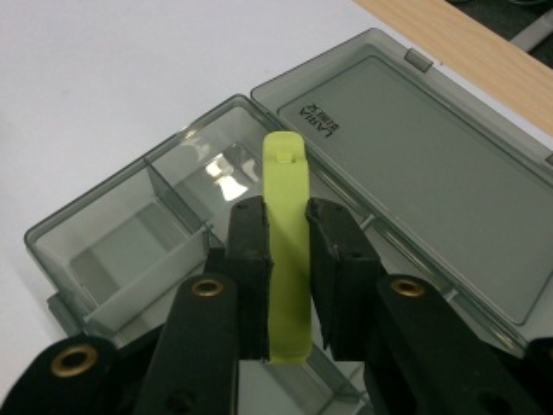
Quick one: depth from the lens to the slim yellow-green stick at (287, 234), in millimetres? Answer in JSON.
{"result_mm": 94}
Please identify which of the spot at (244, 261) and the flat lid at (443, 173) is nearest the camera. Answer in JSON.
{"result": "spot at (244, 261)"}
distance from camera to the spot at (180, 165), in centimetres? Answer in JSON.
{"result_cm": 21.0}
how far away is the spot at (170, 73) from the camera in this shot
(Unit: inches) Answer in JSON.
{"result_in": 10.2}
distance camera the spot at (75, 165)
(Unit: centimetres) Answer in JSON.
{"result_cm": 22.1}
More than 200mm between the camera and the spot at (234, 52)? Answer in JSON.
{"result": true}
